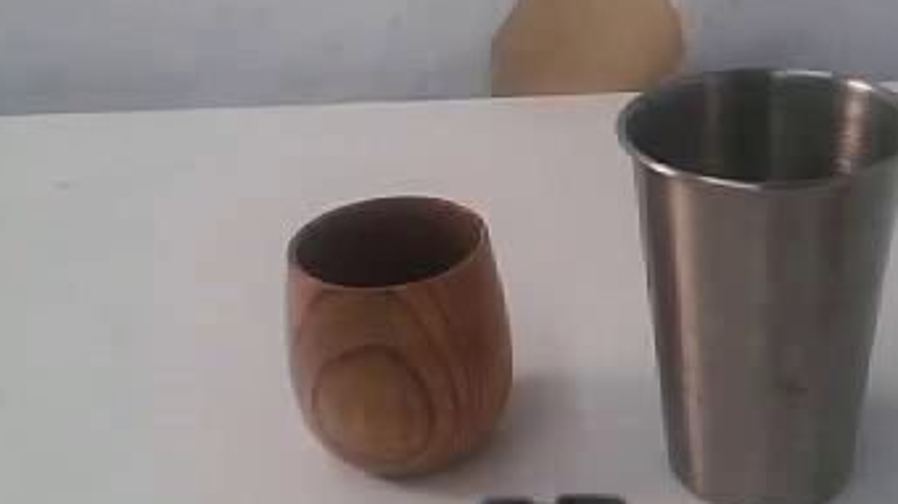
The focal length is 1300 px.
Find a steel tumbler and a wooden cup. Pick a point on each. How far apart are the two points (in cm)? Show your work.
Steel tumbler: pixel (769, 286), depth: about 35.3 cm
Wooden cup: pixel (394, 331), depth: about 38.1 cm
Difference in the image plane: about 10.6 cm
Depth difference = 38.1 - 35.3 = 2.8 cm
Total distance = sqrt(difference in the image plane^2 + depth difference^2) = sqrt(10.6^2 + 2.8^2) = 11.0 cm
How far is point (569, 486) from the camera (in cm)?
41.1
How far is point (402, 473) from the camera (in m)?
0.419
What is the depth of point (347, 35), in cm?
71.5
